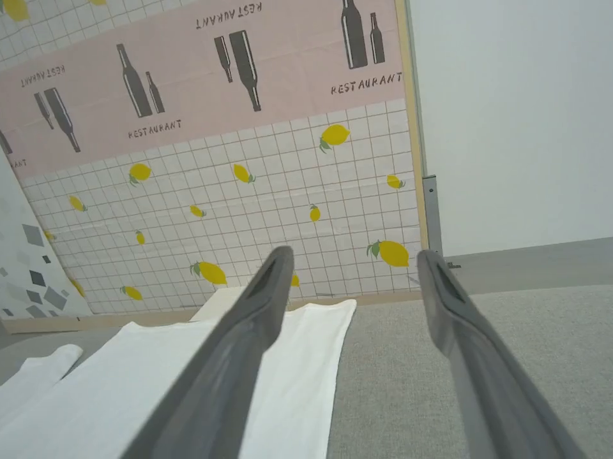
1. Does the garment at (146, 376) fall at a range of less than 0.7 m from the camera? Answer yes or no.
Yes
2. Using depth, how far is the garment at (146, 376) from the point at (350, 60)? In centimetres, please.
73.5
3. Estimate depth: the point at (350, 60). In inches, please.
29.1
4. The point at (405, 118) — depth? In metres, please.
0.750
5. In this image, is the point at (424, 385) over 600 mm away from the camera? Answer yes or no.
No
